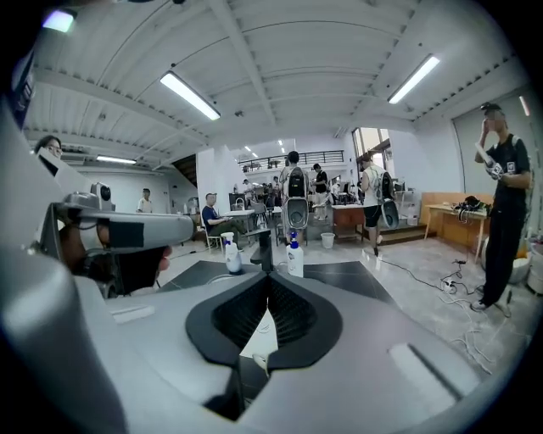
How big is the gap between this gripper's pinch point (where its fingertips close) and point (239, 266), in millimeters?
475

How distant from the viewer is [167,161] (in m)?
3.45

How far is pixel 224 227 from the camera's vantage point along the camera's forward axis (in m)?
2.57

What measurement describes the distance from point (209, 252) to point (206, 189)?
5.900 feet

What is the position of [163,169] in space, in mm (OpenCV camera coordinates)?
(-4397, -1771, 4189)

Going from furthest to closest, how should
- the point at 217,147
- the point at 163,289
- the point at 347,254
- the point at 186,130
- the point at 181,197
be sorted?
the point at 181,197
the point at 217,147
the point at 186,130
the point at 347,254
the point at 163,289

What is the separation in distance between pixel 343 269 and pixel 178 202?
20.483ft

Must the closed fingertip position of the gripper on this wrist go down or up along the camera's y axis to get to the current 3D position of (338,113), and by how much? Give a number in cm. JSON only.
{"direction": "up", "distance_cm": 232.1}

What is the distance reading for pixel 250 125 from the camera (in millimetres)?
2811

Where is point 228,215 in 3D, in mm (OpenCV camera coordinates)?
(-1011, 82, 2987)

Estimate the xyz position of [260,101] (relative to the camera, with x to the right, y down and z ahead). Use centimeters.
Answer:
(-20.1, -208.4, 195.2)

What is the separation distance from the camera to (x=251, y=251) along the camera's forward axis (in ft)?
8.62

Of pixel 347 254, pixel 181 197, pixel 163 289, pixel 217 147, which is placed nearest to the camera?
pixel 163 289

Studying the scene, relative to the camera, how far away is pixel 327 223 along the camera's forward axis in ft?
10.03

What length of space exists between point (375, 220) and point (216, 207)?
11.940ft

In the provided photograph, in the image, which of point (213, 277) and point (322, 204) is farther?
point (322, 204)

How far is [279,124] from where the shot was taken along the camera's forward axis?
269.3 centimetres

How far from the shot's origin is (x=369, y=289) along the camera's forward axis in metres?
0.31

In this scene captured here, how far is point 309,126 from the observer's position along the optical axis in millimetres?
2658

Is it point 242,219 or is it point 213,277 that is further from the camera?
point 242,219

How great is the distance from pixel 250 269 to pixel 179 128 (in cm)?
328.9

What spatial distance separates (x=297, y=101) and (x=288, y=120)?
0.64 meters

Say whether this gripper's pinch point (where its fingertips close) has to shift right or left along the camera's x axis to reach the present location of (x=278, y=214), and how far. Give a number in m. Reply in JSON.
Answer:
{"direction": "right", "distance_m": 0.178}

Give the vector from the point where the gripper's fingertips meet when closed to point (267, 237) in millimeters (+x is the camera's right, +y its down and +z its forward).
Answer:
(-5, 46, 385)

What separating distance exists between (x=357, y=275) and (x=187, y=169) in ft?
18.81

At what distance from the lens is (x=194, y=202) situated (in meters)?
4.62

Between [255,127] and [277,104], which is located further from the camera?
[255,127]
